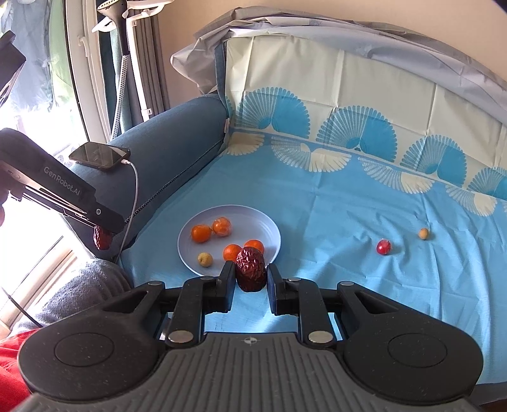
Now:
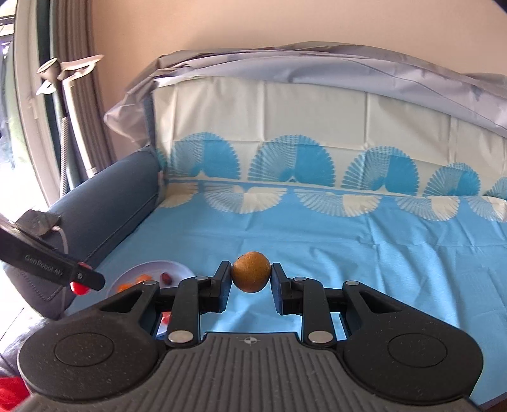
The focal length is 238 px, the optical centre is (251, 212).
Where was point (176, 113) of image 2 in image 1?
[251, 65]
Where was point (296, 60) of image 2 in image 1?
[377, 38]
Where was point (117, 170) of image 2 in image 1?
[186, 112]
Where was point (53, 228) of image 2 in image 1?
[122, 161]
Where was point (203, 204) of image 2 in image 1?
[270, 157]
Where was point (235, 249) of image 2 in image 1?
[308, 203]
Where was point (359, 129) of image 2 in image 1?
[424, 115]
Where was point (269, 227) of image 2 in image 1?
[338, 188]
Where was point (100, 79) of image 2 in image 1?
[160, 23]
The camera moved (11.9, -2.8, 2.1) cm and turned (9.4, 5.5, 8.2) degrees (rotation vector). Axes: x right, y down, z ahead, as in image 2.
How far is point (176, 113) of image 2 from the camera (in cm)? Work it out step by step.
In image 1: (251, 65)
Lens distortion: too large to triangulate
Depth by eye ~ 70.7 cm
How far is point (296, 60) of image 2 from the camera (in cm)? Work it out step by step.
In image 1: (377, 38)
Lens distortion: too large to triangulate
Depth by eye ~ 56.4 cm
